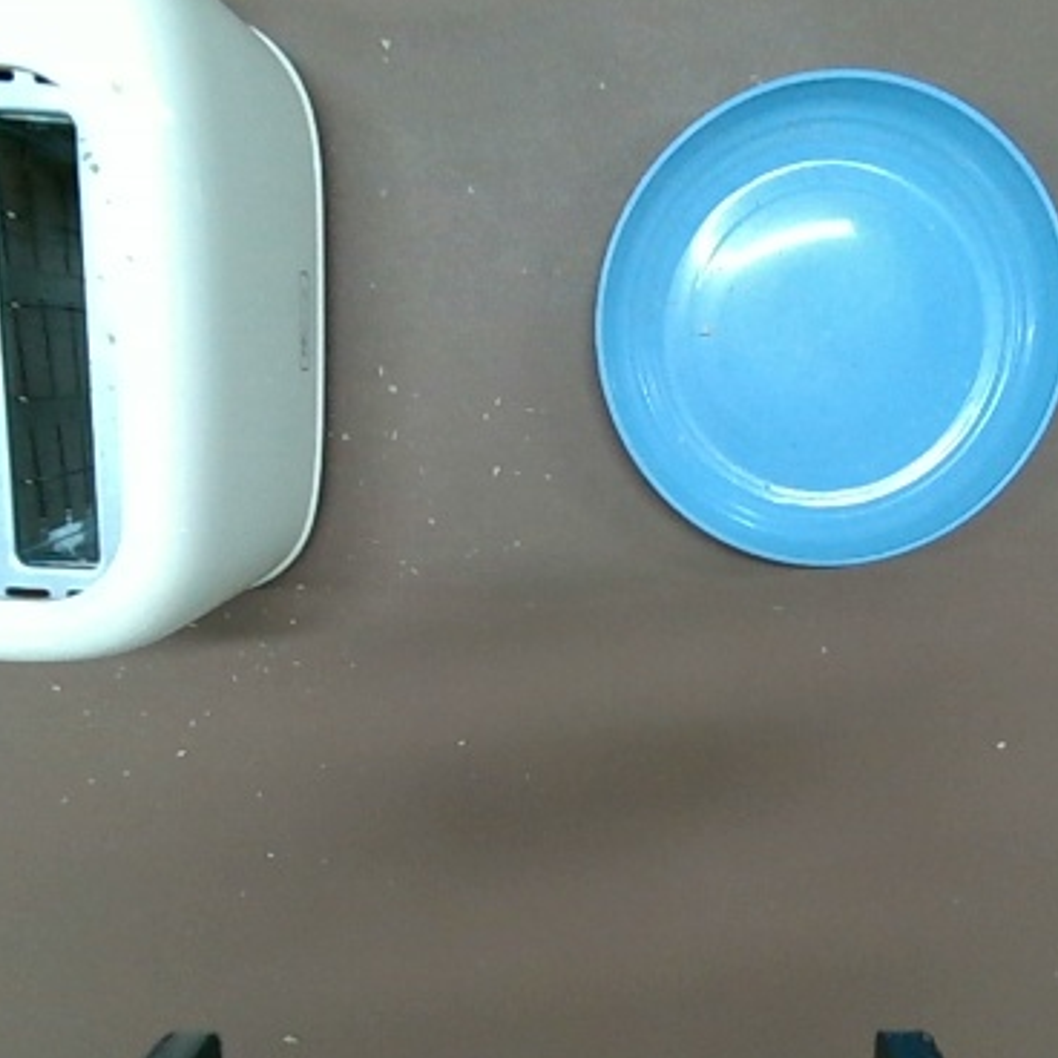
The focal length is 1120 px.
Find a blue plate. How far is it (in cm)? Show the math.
Pixel: (832, 334)
Opposite edges: (660, 493), (1010, 144)
Size in pixels = sqrt((1010 - 660)^2 + (493 - 144)^2) = 494 px
Actual size ≈ 19.8 cm
Distance = focal length * actual size / size in pixels = 1120 * 19.8 / 494 = 44.9 cm
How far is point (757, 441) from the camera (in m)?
0.49
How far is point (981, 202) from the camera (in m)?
0.46
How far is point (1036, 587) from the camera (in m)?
0.51
